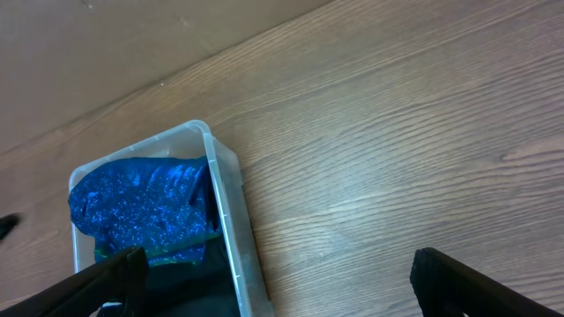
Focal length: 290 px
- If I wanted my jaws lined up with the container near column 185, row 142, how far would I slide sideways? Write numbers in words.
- Left by sixteen centimetres
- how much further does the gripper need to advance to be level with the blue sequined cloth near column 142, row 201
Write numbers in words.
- Twenty-eight centimetres
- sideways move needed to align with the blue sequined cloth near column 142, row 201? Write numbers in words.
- Left by twenty centimetres
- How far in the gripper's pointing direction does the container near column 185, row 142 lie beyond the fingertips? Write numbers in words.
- Thirty-six centimetres
